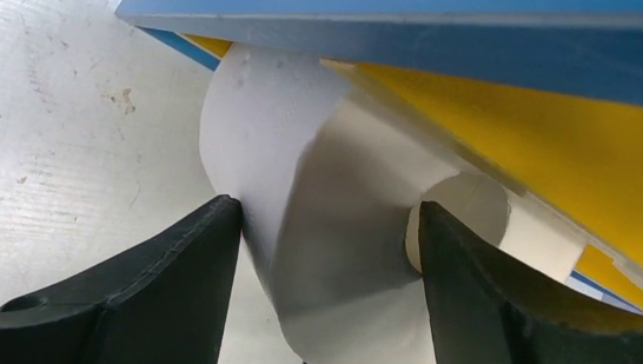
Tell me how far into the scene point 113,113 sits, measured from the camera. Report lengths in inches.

12.6 inches.

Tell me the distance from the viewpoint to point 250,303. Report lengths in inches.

15.8 inches.

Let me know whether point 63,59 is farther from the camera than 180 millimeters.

Yes.

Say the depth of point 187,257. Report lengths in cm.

10.5 centimeters.

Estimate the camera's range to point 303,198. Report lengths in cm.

11.3 centimeters.

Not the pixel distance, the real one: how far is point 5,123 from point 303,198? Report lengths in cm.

25.8 centimeters.

